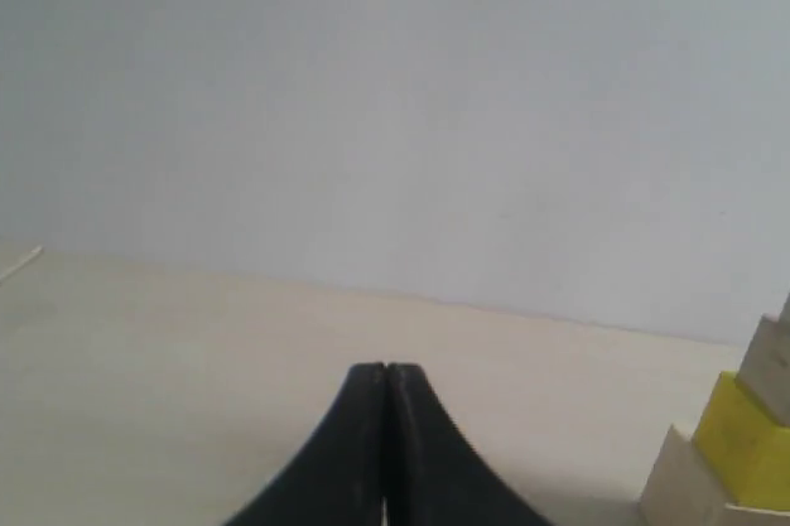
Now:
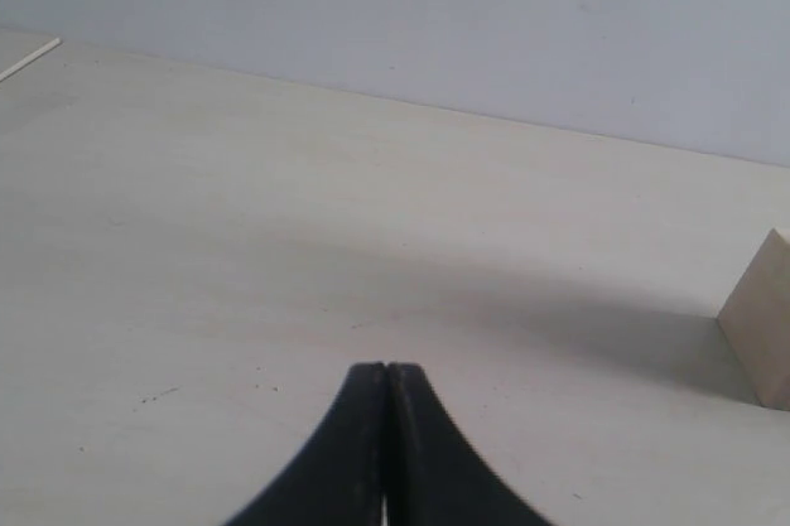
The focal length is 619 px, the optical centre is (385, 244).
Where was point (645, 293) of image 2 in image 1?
[574, 480]
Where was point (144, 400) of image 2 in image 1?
out of view
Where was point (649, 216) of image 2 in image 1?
[578, 397]
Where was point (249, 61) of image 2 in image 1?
[217, 259]
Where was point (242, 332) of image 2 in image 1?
out of view
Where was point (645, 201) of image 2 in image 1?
[574, 381]
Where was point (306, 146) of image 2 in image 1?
[266, 343]
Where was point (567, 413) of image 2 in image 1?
out of view
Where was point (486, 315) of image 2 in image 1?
hidden
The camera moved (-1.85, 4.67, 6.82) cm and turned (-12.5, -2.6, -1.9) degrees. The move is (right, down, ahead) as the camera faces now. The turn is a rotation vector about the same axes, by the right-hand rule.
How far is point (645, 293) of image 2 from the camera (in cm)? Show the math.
In image 1: (574, 480)
Lens distortion: small
Corrected for the turn = (574, 480) rotated by (12.5, 2.6, 1.9) degrees = (588, 343)
Parallax in x = 588 − 645 = -57 px
Pixels from centre = 588 − 385 = 203 px
Depth = (focal length × move right − pixels from centre × move ahead) ÷ parallax = (619 × (-1.85) − 203 × 6.82) ÷ (-57) = (-1145.15 − 1384.46) ÷ (-57) = -2529.61 ÷ (-57) = 44.4 cm
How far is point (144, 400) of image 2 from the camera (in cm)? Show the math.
In image 1: out of view, so can't triangulate
Depth by eye ≈ 31.6 cm
